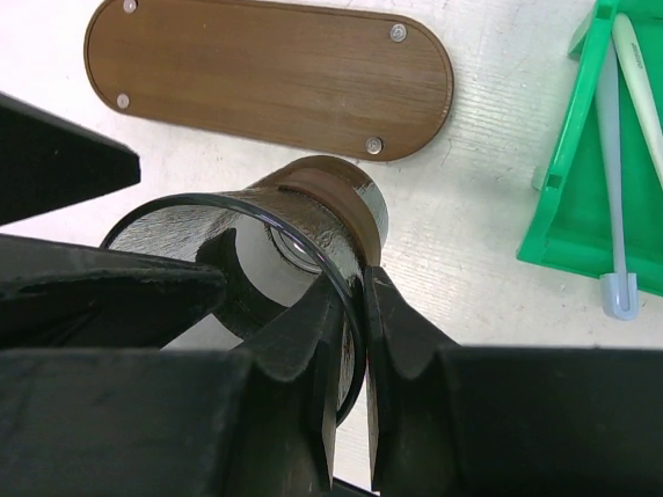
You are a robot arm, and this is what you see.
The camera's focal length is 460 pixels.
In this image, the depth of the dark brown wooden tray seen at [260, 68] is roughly 33.8 centimeters.
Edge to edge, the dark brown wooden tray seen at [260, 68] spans 9.9 centimeters.
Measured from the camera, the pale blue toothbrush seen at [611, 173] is 27.4 centimeters away.
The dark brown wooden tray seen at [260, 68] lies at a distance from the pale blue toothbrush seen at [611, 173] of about 25.0 centimeters.
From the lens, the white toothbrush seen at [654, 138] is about 26.8 centimeters away.
